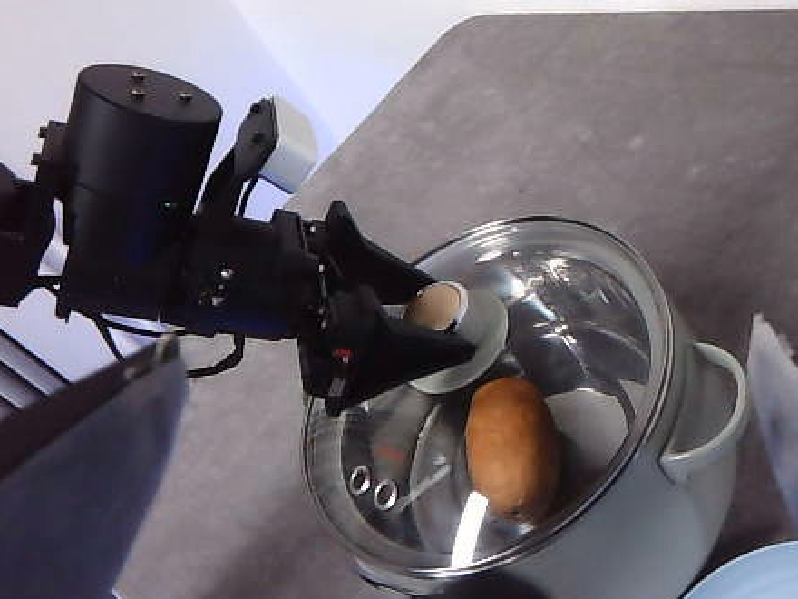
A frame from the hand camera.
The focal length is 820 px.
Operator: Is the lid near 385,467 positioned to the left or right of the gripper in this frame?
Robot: left
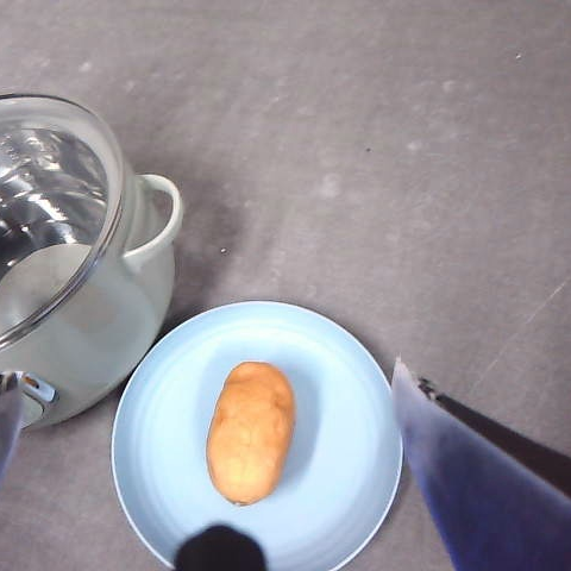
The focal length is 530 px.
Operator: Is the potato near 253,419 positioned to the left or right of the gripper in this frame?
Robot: right
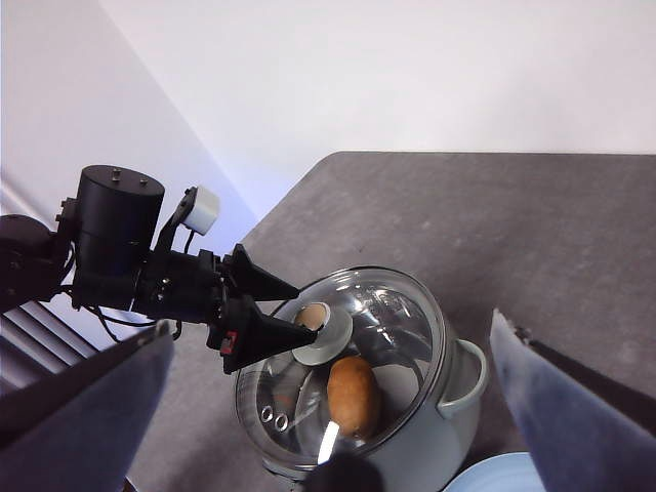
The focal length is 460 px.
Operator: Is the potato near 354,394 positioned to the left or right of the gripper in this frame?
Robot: right
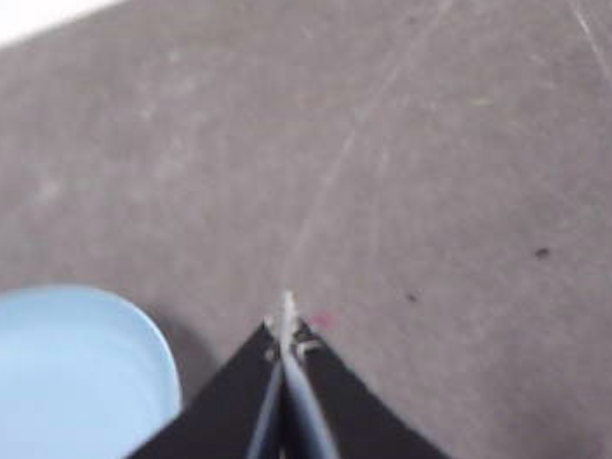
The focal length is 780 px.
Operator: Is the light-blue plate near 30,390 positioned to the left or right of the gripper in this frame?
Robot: left
